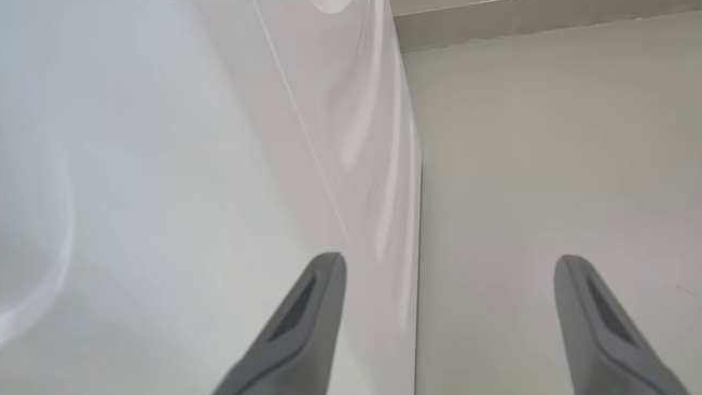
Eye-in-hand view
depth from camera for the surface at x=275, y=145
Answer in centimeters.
22.9 cm
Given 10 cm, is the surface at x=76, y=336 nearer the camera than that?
Nope
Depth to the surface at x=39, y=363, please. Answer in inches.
13.9 in
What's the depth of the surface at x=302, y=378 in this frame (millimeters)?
77 mm
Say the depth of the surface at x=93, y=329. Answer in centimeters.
32.0 cm
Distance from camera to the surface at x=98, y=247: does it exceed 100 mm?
Yep
